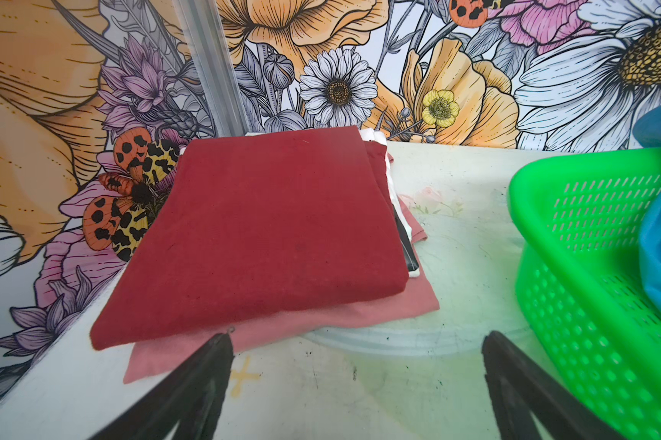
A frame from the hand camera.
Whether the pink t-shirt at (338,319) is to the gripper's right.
No
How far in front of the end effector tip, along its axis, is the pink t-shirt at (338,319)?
Approximately 3.0 inches
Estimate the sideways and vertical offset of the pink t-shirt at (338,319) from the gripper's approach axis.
Left by 0.5 inches; down by 2.9 inches
